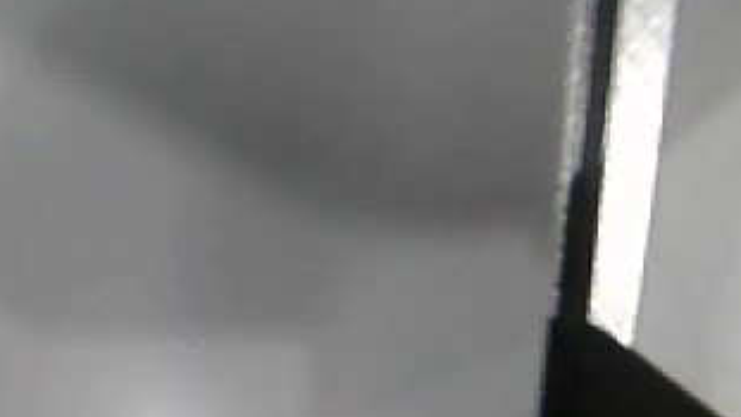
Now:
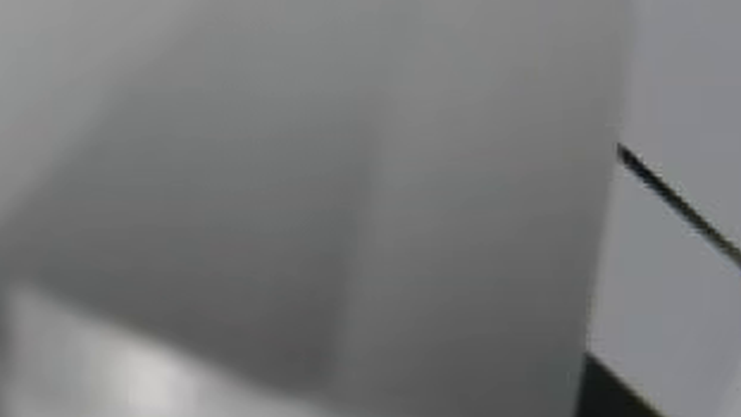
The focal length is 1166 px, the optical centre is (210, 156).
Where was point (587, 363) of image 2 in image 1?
on the gripper
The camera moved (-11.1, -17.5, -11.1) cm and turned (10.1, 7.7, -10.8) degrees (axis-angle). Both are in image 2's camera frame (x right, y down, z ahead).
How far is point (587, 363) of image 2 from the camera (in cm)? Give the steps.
Same point in image 1: it moves with the camera, so can't triangulate
Depth by eye: about 10.7 cm
